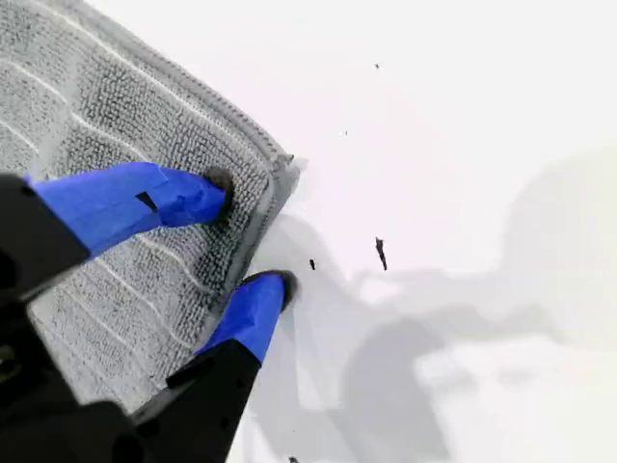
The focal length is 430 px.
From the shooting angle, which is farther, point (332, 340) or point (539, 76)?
point (332, 340)

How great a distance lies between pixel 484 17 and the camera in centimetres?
11.1

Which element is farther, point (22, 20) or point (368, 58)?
point (22, 20)

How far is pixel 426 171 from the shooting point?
125 millimetres

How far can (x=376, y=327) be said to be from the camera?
0.142 metres

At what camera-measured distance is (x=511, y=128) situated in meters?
0.114

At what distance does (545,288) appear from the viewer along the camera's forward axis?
0.392ft

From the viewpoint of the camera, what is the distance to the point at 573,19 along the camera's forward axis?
0.104 meters

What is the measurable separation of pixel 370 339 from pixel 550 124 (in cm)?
8.2

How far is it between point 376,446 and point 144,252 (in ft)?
0.372

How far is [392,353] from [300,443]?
0.053m

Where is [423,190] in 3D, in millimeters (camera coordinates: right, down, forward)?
(32, -12, 126)

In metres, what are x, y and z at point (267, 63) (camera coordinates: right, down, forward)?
(-0.014, -0.053, 0.137)

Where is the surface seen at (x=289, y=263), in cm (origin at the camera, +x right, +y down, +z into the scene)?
(-0.8, 1.1, 15.0)

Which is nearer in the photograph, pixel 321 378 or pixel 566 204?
pixel 566 204

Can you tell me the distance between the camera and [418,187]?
0.416 ft

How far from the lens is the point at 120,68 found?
157 millimetres

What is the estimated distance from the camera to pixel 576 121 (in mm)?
108

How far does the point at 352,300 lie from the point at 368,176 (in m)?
0.041

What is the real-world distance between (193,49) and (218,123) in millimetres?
27
